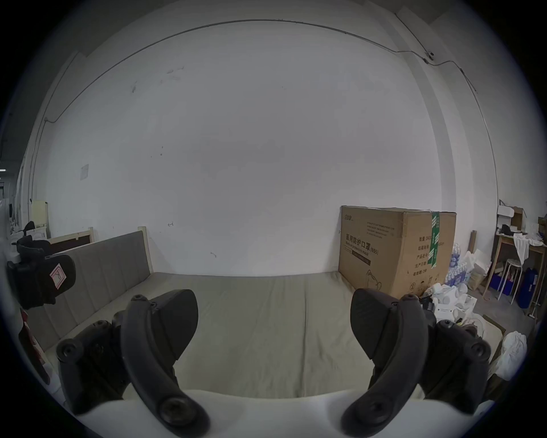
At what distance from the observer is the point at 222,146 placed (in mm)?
1014

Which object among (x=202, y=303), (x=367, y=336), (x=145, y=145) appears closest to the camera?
(x=367, y=336)

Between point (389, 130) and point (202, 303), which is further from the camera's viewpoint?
point (389, 130)

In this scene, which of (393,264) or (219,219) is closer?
(393,264)

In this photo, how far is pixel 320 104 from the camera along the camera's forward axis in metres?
1.01

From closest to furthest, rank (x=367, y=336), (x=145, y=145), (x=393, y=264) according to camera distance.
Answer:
(x=367, y=336)
(x=393, y=264)
(x=145, y=145)

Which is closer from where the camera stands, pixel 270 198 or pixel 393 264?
pixel 393 264

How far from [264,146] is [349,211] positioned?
2.354 feet

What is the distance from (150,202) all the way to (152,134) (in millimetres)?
567

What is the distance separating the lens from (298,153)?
104.6 cm

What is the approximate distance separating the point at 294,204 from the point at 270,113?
68.5 centimetres

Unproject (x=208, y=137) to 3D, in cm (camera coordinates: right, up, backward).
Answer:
(-46.1, 58.0, -100.0)

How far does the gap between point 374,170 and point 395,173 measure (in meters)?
0.23

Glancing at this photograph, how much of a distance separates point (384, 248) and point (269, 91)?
1.28 m

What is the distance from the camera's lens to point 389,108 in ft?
3.33

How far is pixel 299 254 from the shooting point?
111.9 cm

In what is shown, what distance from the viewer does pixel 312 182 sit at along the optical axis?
3.520 ft

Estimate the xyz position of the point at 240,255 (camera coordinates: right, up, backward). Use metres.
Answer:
(-0.227, -0.251, -1.098)

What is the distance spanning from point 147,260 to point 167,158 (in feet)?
2.65

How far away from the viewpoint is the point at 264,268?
3.657ft

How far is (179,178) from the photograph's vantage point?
1.02 meters

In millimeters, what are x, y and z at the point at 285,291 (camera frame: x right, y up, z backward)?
(69, -424, -894)

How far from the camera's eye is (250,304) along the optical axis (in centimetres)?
75.9
